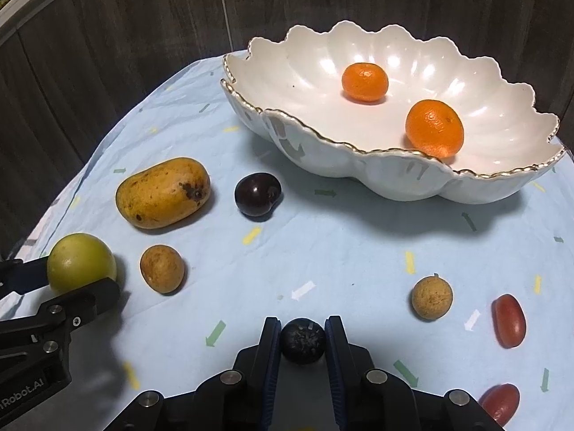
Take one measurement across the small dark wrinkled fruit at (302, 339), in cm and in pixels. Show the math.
Actual span: about 2.1 cm
Edges: (302, 317), (302, 365)
Span in pixels = 365 - 317 = 48 px
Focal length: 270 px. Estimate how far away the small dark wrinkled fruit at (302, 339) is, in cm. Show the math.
Depth = focal length * actual span / span in pixels = 270 * 2.1 / 48 = 11.8 cm
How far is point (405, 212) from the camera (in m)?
0.168
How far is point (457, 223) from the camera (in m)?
0.161
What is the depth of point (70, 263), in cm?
11.0
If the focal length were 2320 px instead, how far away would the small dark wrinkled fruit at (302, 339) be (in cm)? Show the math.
Depth = focal length * actual span / span in pixels = 2320 * 2.1 / 48 = 101.5 cm
